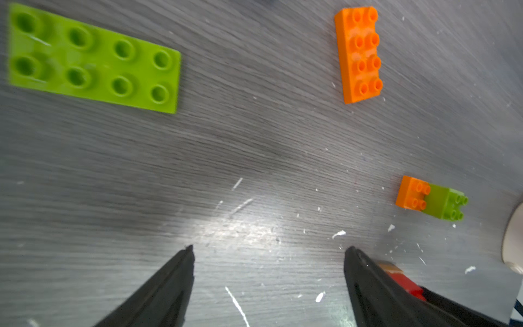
If arms enter from the left and right edges of the photo and the nearer arm always does the grasp, should the left arm take the lime green plate at (93, 59)? -> Yes
Seen through the front of a slide of this image, which side holds the orange oblong brick at (360, 53), left or right? -> Right
